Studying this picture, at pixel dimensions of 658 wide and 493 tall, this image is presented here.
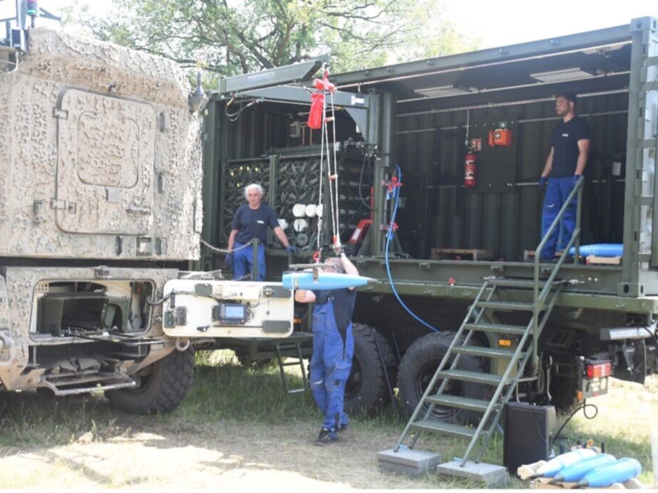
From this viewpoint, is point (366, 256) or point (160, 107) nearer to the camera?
point (160, 107)

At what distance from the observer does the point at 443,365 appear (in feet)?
23.0

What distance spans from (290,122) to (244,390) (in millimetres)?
3824

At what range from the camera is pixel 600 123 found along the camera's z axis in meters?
9.45

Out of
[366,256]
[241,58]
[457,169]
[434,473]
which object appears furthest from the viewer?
[241,58]

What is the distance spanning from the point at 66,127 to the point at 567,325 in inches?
181

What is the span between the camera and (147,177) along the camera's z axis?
708cm

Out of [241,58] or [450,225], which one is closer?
[450,225]

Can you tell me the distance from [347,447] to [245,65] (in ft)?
44.3

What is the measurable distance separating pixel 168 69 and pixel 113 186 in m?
1.17

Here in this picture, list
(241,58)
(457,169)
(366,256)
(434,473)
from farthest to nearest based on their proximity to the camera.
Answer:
(241,58), (457,169), (366,256), (434,473)

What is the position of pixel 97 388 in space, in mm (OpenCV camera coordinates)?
(-1859, 1141, 6687)

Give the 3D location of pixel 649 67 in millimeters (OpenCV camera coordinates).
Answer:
(2583, -1439, 6635)

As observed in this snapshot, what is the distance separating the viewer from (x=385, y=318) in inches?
350

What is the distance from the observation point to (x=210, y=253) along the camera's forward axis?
10385 millimetres

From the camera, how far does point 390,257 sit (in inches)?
340

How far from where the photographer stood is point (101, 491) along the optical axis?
5450 mm

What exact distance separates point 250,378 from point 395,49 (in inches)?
490

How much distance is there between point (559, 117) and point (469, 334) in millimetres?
3731

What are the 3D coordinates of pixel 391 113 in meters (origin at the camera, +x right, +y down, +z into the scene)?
(0.67, -1.43, 8.93)

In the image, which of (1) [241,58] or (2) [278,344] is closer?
(2) [278,344]

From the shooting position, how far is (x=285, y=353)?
922 centimetres

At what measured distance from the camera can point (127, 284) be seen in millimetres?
7142
